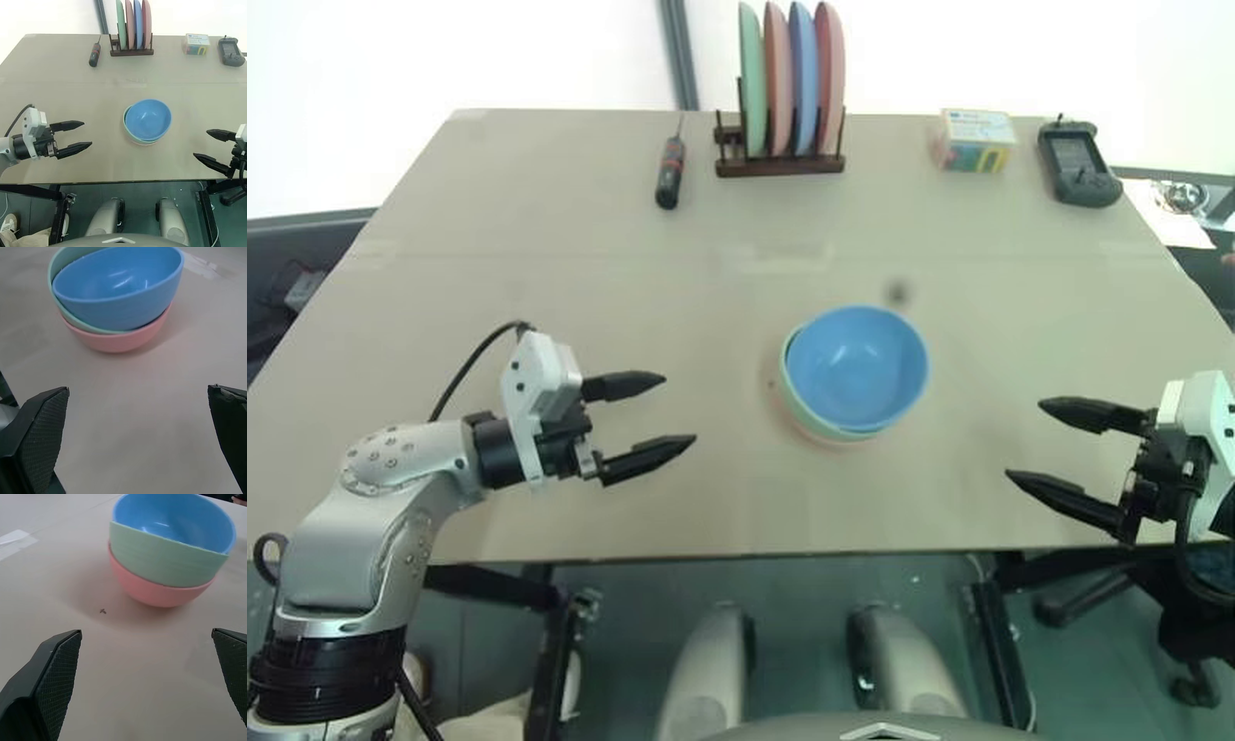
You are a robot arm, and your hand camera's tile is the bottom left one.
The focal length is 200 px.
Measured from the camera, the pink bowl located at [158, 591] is 21.0 centimeters away.
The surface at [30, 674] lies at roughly 6.3 centimeters from the camera.
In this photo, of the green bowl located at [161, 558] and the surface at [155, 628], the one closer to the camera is the green bowl located at [161, 558].
